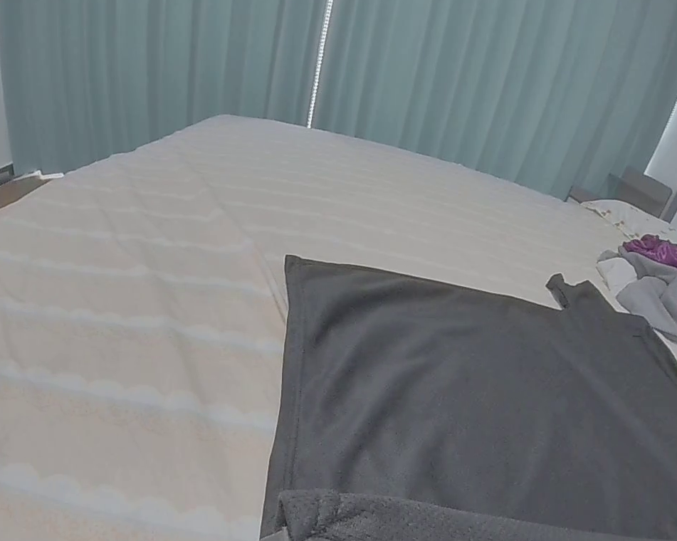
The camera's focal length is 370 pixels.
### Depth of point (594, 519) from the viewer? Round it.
Approximately 0.2 meters.

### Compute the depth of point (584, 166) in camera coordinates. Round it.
Approximately 1.7 meters.

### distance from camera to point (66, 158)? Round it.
Approximately 1.7 meters.

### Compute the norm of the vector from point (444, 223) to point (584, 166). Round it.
Approximately 1.5 meters.

